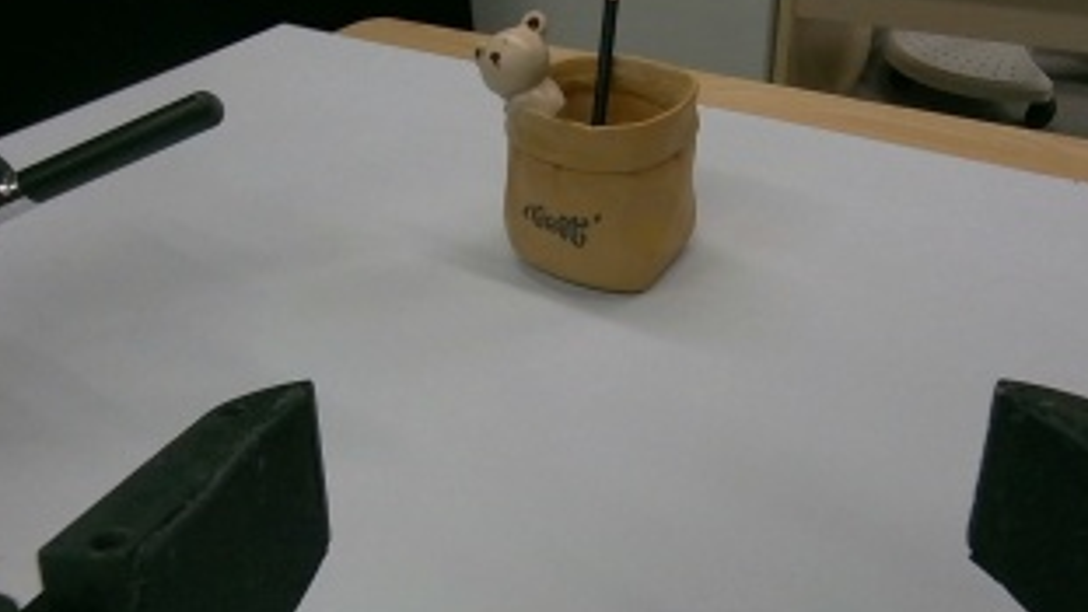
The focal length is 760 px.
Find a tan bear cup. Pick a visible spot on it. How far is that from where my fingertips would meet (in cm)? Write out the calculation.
Where the fingertips would meet: at (638, 411), depth ≈ 11.2 cm
Tan bear cup: at (599, 194), depth ≈ 29.4 cm
Forward = object depth - fingertip depth = 29.4 - 11.2 = 18.2 cm
Right of the fingertips ≈ -0.1 cm
Down from the fingertips ≈ -7.3 cm
Distance = √(forward² + right² + down²) = √(18.2² + (-0.1)² + (-7.3)²) = 19.6 cm
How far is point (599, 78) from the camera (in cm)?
32.0
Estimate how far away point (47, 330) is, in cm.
33.8
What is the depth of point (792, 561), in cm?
22.4
